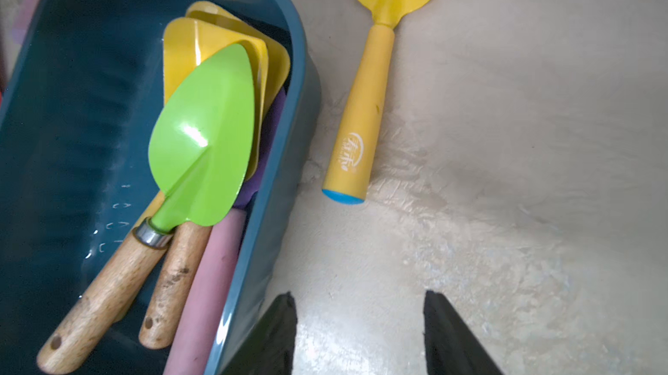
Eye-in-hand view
In a left-right flipped copy of this image, is the gripper to the right or left of the green-bladed shovel at column 205, row 133? -> left
When the gripper slides sideways to push the green-bladed shovel at column 205, row 133, which side of the gripper leads, left or right, from the camera's view? -> left
